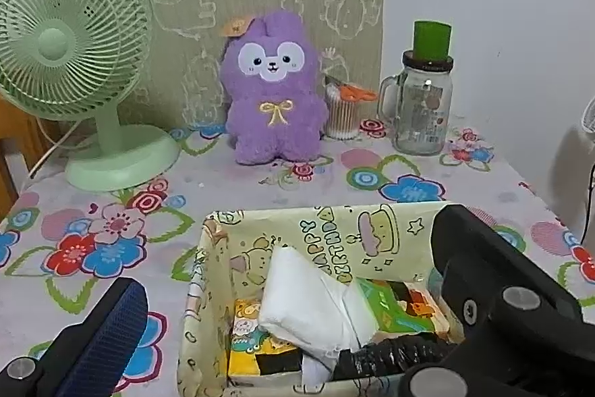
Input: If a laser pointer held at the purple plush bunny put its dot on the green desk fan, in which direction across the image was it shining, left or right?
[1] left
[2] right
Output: 1
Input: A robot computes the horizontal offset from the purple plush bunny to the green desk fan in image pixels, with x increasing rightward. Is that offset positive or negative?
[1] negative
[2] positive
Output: 1
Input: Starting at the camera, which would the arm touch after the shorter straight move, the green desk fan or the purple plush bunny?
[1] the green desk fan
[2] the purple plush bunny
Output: 1
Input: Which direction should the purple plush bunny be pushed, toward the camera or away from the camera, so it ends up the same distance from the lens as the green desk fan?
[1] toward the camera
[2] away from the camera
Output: 1
